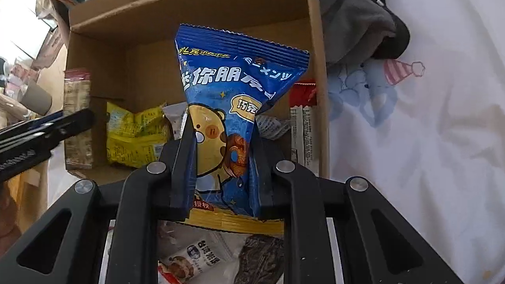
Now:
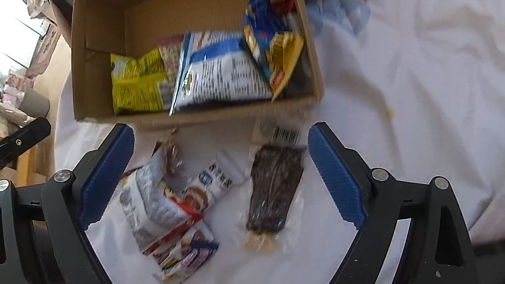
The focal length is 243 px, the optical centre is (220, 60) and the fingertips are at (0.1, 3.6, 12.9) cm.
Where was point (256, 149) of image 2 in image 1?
[248, 235]
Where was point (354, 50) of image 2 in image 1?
[371, 145]
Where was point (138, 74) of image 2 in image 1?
[133, 133]
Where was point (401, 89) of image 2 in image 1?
[408, 196]
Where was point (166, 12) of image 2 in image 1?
[172, 63]
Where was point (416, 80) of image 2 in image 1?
[425, 185]
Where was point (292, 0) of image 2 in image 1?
[314, 88]
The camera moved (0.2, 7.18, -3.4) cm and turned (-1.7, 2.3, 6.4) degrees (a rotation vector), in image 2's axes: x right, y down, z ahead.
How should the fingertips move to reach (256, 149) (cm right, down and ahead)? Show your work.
In image 1: (248, 235)
Lens distortion: too large to triangulate
Depth ≈ 23.6 cm
Right of the camera ≈ 3.7 cm
Down from the camera ≈ 9.2 cm
Offset = (right, down, depth) - fingertips = (3.7, 9.2, 23.6) - (0.1, 3.6, 12.9) = (3.6, 5.6, 10.7) cm
Between the fingers? no
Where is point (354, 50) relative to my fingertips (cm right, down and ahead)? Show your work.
In image 1: (371, 145)
Lens distortion: too large to triangulate
Depth ≈ 23.5 cm
Right of the camera ≈ 14.5 cm
Down from the camera ≈ -1.1 cm
Offset = (right, down, depth) - fingertips = (14.5, -1.1, 23.5) - (0.1, 3.6, 12.9) = (14.4, -4.7, 10.6) cm
Between the fingers? no
